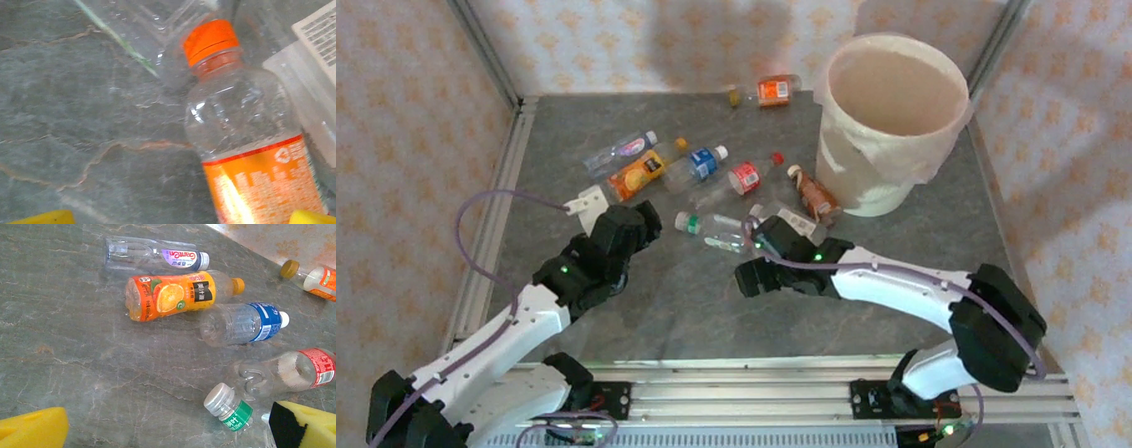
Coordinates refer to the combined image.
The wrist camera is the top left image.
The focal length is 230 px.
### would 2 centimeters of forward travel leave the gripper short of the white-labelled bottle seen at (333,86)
yes

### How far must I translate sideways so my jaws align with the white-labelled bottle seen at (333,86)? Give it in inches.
right by 3 inches

